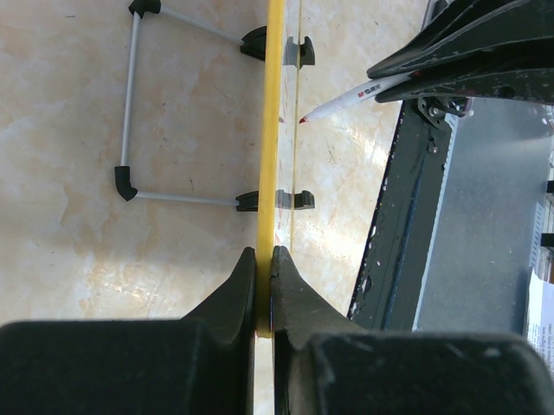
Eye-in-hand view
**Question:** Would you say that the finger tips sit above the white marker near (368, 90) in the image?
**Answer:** No.

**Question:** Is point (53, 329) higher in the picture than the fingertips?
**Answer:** No.

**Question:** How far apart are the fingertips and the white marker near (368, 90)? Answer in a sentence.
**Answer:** The white marker near (368, 90) sits 147 mm from the gripper's fingertips.

